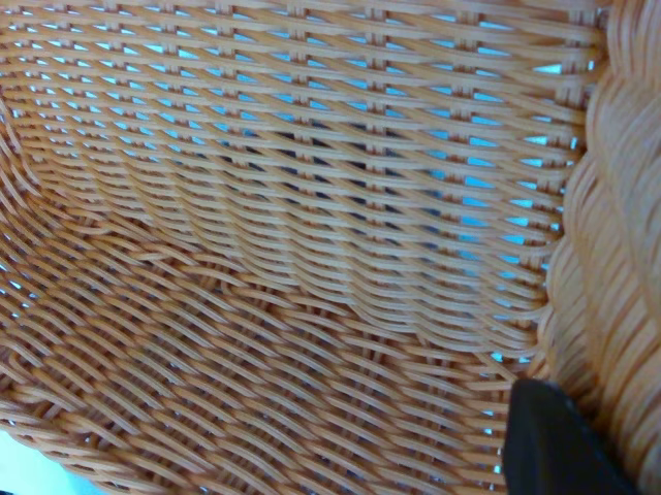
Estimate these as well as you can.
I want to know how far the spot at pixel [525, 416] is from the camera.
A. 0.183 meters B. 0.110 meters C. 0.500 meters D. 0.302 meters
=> B
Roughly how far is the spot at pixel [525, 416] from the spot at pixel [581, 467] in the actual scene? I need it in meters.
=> 0.018 meters
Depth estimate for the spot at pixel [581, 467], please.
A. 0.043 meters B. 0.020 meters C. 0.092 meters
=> C
